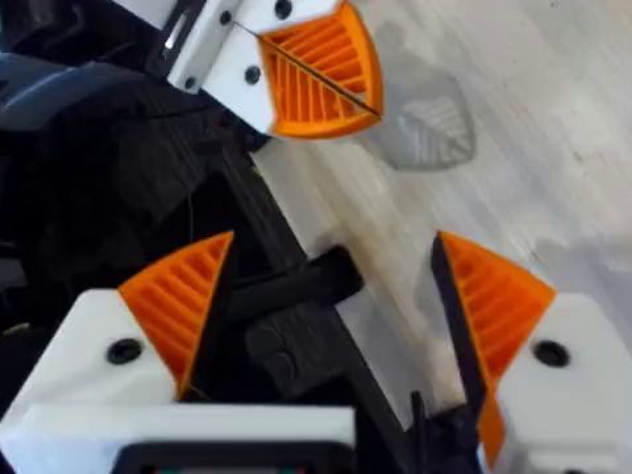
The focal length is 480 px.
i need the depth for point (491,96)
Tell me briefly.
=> Roughly 36.7 cm.
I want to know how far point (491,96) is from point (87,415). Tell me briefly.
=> Around 34.7 cm.
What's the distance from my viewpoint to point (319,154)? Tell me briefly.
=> That's 44.9 cm.
